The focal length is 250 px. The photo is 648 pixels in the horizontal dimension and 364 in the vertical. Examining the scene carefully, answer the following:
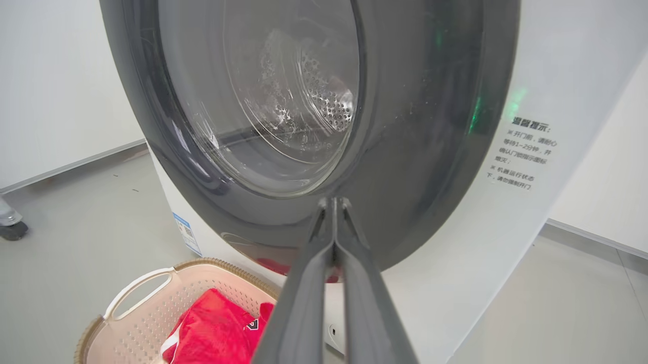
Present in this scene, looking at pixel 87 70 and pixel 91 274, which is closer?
pixel 91 274

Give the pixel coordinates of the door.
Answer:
(420, 151)

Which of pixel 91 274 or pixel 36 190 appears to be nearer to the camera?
pixel 91 274

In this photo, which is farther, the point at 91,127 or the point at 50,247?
the point at 91,127

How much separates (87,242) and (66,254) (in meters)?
0.048

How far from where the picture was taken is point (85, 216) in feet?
2.327

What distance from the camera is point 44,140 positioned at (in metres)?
0.687

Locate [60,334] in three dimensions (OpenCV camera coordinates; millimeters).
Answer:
(-483, 284, 436)

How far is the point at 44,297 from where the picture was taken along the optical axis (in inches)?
19.45

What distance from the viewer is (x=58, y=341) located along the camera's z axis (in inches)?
16.74

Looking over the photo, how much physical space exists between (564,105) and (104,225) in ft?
3.066

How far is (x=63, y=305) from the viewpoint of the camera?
483 millimetres

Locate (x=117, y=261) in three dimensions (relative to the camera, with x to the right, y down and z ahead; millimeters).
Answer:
(-489, 193, 592)

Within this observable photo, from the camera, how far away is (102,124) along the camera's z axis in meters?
0.798

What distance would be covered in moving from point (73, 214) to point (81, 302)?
354 millimetres

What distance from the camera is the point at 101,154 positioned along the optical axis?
0.821 m

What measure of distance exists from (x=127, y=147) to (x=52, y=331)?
62.7 centimetres

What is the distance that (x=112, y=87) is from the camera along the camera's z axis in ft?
2.590
